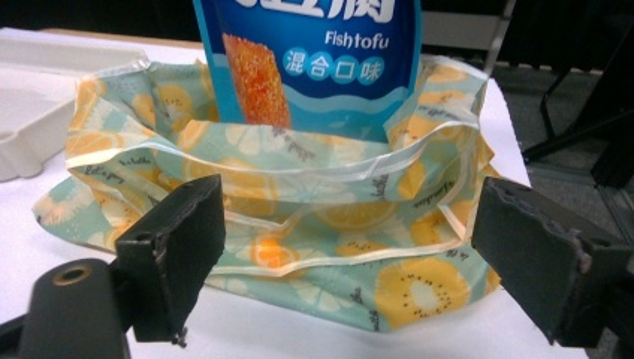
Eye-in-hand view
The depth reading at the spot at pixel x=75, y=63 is 410 millimeters.
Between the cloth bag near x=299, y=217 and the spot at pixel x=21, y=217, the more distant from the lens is the spot at pixel x=21, y=217.
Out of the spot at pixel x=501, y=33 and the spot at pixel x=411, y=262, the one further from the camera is the spot at pixel x=501, y=33.
